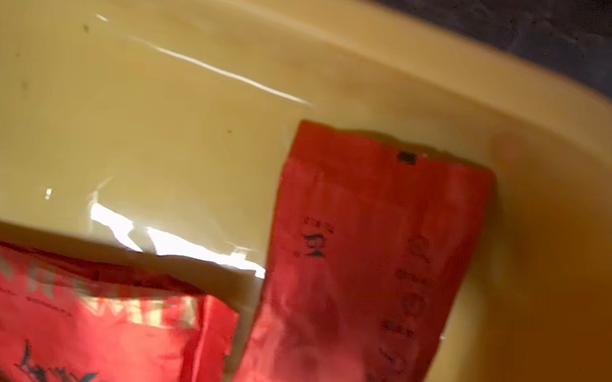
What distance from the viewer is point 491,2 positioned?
161 millimetres

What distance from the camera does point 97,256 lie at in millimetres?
137

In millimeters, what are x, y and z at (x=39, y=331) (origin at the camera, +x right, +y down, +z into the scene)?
(-91, 45, 132)

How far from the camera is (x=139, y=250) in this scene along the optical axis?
0.444 feet

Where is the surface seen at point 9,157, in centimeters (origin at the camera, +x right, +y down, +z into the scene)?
(-10.0, -1.0, 13.3)

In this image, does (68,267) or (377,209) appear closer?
(377,209)

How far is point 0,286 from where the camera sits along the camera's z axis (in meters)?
0.132

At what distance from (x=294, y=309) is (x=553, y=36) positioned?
0.134m

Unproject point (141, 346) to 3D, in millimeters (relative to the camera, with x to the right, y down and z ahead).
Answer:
(-54, 47, 127)

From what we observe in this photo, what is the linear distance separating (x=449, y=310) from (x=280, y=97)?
0.074m

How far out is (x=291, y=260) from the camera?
0.113 meters

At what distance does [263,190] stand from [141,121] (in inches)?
1.71

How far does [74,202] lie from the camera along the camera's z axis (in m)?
0.135

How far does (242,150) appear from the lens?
12.6 centimetres

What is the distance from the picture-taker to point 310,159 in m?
0.115

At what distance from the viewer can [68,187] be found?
0.440 feet

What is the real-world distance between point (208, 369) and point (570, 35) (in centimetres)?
17.1

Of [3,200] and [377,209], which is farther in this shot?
[3,200]

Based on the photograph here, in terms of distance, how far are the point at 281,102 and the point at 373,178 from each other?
0.113 feet

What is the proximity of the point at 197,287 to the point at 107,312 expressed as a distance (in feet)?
0.095
